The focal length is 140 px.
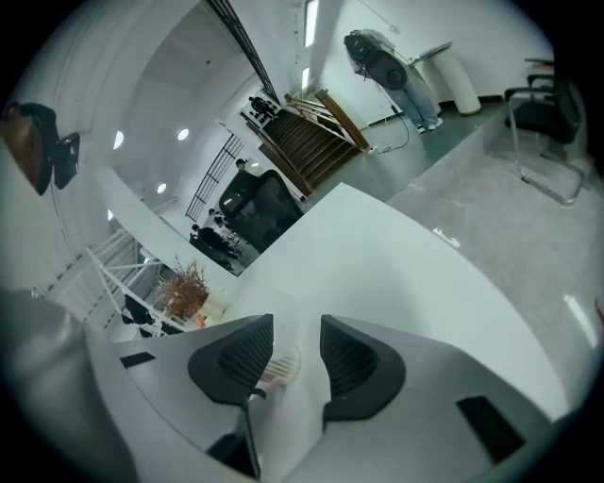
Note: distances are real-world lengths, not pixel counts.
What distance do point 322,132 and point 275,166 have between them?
59.44 inches

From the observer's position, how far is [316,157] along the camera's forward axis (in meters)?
2.633

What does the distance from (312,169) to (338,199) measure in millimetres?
2631

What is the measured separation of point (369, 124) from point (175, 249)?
197.47 inches

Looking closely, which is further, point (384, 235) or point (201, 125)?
point (201, 125)

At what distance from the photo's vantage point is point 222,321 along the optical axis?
42.6cm

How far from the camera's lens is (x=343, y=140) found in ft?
7.691

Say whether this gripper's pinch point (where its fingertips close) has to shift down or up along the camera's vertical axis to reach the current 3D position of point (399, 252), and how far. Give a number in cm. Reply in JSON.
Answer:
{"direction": "up", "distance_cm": 4.3}

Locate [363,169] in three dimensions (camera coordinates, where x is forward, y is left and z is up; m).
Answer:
(1.628, -0.835, 0.973)

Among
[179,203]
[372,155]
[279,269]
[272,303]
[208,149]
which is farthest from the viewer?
[179,203]

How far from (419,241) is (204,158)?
7.271 m

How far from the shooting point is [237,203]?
0.881 metres

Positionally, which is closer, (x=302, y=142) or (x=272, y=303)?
(x=272, y=303)

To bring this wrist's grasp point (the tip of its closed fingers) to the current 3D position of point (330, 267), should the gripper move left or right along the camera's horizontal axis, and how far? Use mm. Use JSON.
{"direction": "right", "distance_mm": 60}

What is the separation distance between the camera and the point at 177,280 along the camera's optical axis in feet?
1.174

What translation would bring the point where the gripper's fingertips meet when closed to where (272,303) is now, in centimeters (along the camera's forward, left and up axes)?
(18.7, 5.1, -7.5)

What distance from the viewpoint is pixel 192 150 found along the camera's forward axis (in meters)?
4.573

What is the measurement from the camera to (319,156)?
2.589 meters

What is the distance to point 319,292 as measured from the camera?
217 millimetres

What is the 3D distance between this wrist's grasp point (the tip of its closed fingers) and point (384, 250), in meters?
0.146

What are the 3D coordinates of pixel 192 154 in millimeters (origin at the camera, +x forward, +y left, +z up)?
(4632, 4568, 3858)

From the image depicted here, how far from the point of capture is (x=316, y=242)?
0.319 m

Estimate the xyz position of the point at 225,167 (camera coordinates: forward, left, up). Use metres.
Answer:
(5.137, 3.086, 3.216)

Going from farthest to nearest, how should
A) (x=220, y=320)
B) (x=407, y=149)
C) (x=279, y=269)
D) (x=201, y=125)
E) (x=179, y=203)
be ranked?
(x=179, y=203) > (x=201, y=125) > (x=407, y=149) > (x=220, y=320) > (x=279, y=269)

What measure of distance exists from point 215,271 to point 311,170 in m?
2.439

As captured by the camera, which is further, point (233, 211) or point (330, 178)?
point (330, 178)

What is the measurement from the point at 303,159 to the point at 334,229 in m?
3.126
